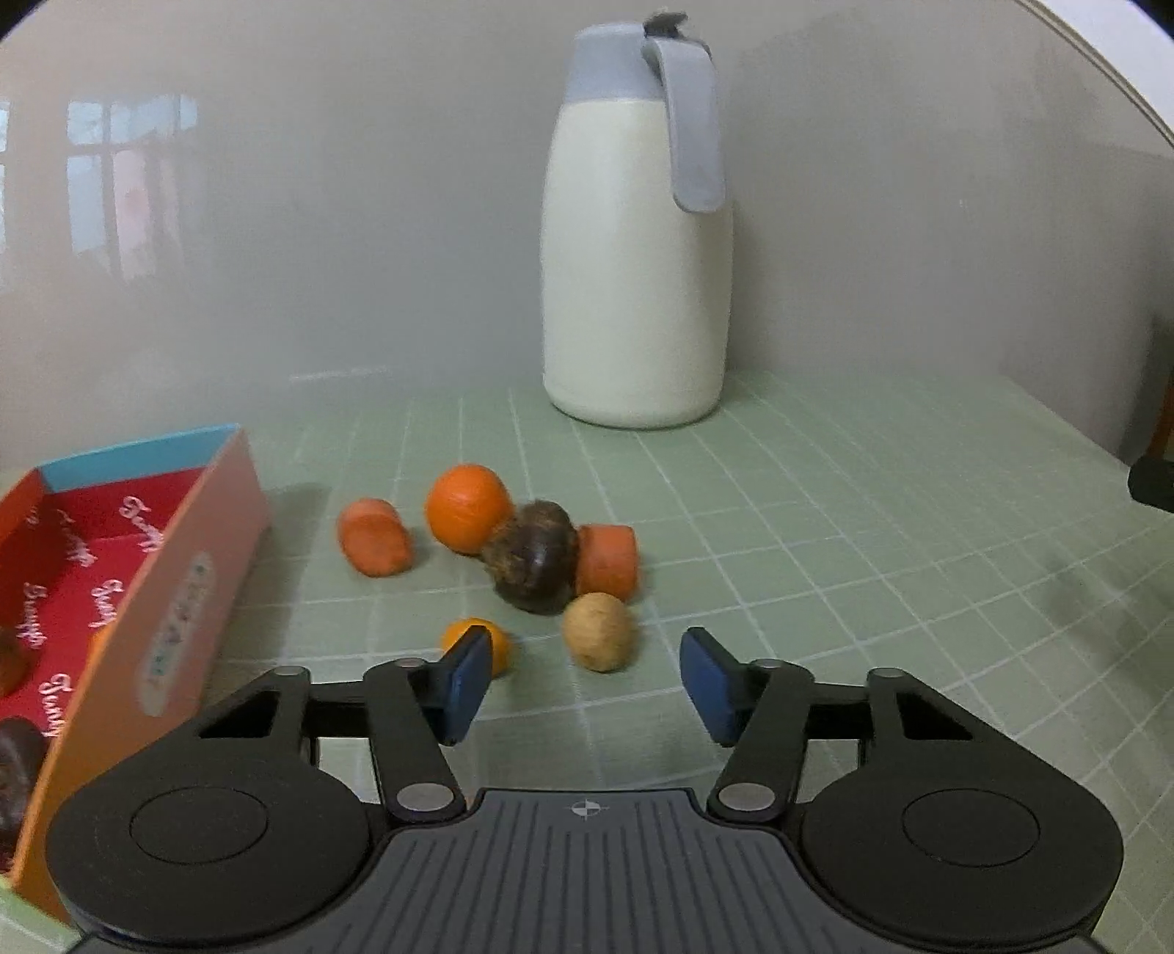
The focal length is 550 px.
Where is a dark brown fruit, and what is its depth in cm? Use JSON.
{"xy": [533, 555], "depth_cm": 19.5}
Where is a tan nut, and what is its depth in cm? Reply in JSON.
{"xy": [599, 632], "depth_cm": 17.5}
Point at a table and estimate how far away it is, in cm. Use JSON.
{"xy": [844, 529], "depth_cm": 25.6}
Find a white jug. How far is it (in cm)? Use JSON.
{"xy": [635, 235], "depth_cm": 28.3}
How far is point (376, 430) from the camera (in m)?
0.354
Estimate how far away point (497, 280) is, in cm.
40.7
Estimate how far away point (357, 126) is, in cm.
32.0
